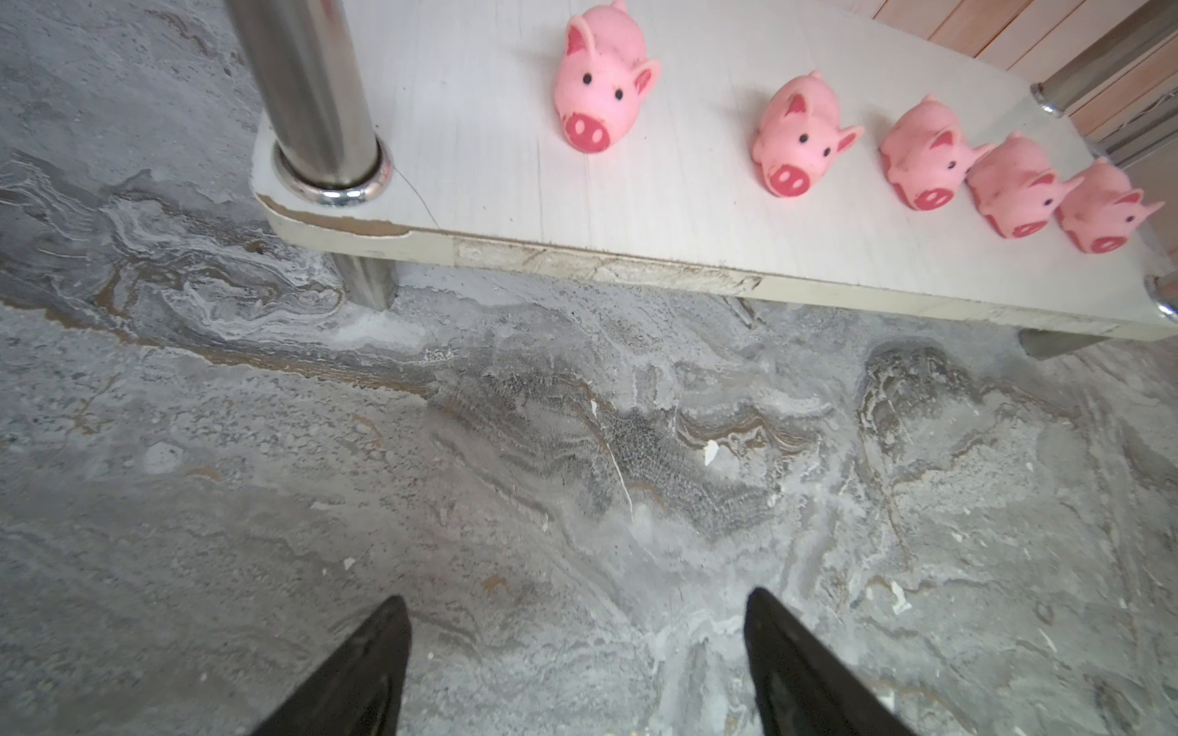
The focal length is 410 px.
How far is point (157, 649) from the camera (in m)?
0.124
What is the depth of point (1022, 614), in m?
0.223
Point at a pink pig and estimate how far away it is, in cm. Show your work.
Pixel: (607, 75)
Edge pixels: (555, 102), (645, 50)
Span in the image = √((645 − 555)² + (102 − 50)²) = 104 px
Actual span ≈ 3.5 cm
Distance = focal length × actual span ÷ span in the image = 410 × 3.5 ÷ 104 = 13.8 cm
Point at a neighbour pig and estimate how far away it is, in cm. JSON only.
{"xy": [1016, 185], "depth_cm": 20.6}
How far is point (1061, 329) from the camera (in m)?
0.227
